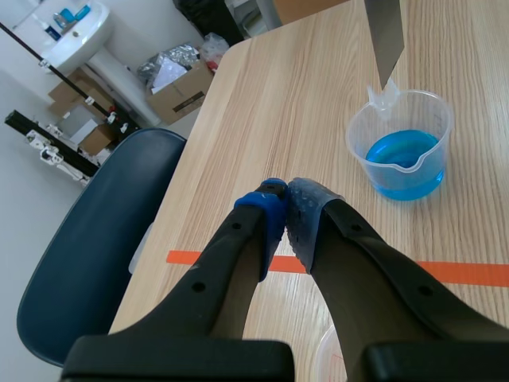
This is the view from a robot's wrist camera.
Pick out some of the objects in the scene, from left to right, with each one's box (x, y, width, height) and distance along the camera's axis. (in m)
black metal pole: [5, 111, 94, 66], 1.463 m
dark blue chair: [17, 129, 169, 237], 0.516 m
white pedestal sink: [41, 2, 120, 125], 1.834 m
blue bottle: [41, 21, 20, 20], 1.988 m
cardboard box: [49, 68, 65, 51], 2.168 m
cardboard box: [80, 124, 36, 31], 2.082 m
clear plastic bag: [137, 44, 63, 44], 2.177 m
cardboard box: [147, 61, 66, 63], 2.189 m
black trash bin: [173, 0, 71, 46], 2.199 m
clear plastic bag: [200, 33, 29, 39], 2.161 m
clear plastic container: [313, 325, 34, 57], 0.293 m
clear plastic measuring cup: [346, 80, 108, 121], 0.348 m

